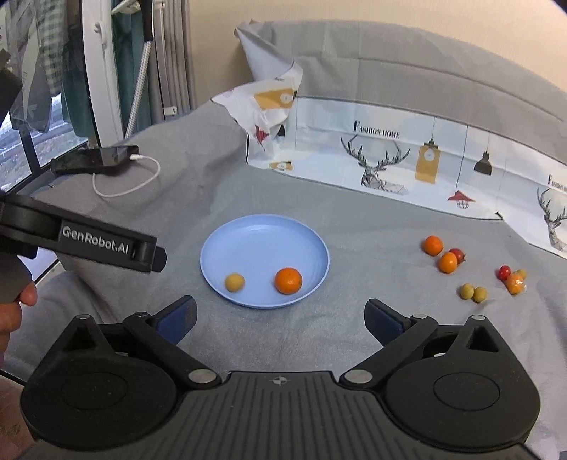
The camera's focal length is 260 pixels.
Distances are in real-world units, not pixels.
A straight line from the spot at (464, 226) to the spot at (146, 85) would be one hundred three centimetres long.
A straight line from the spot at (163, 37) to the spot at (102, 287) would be seventy-nine centimetres long.
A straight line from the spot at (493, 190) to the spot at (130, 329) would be seventy-nine centimetres long.
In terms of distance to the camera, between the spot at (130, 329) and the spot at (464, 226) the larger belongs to the spot at (464, 226).
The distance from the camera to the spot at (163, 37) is sixty centimetres.
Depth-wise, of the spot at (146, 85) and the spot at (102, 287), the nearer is the spot at (102, 287).
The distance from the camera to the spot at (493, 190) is fifty-four centimetres.
